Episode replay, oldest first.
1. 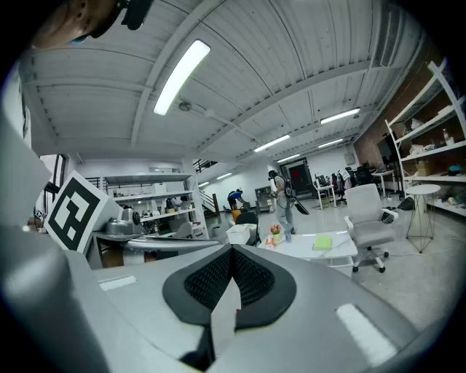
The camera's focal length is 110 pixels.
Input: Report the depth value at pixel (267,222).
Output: about 3.6 m
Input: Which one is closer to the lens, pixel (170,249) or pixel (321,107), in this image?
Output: pixel (170,249)
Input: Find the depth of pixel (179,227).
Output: about 2.1 m
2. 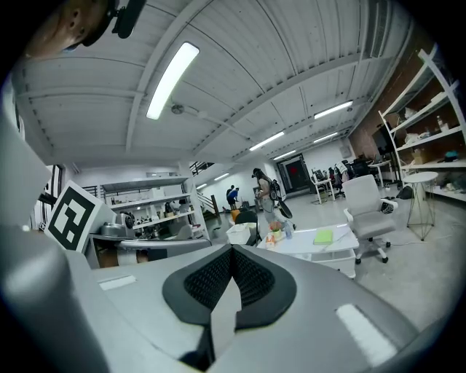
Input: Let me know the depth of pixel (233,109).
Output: about 2.1 m
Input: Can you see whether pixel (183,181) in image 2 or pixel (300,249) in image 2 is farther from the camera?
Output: pixel (183,181) in image 2
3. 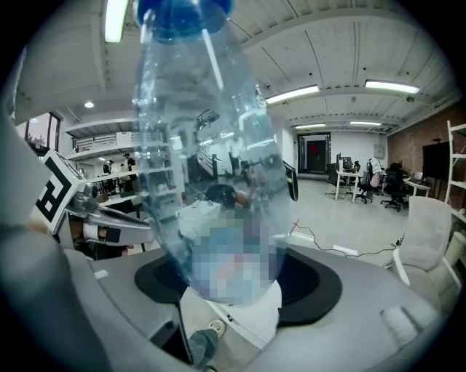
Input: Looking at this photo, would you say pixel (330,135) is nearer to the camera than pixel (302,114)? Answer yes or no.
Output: no
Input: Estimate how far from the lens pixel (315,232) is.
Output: about 1.3 m
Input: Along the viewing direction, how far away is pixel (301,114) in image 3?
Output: about 3.4 m
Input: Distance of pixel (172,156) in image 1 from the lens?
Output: about 2.9 m
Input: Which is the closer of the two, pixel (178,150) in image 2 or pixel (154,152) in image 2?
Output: pixel (154,152) in image 2
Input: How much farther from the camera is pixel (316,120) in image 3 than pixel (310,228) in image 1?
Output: 1.2 m
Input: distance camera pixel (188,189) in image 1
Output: about 3.0 m
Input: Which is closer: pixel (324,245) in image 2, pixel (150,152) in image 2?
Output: pixel (324,245) in image 2
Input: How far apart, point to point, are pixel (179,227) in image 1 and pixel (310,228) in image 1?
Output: about 2.9 m
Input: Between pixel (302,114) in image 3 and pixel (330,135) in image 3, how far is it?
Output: about 2.4 m
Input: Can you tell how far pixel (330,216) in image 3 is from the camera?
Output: about 1.7 m
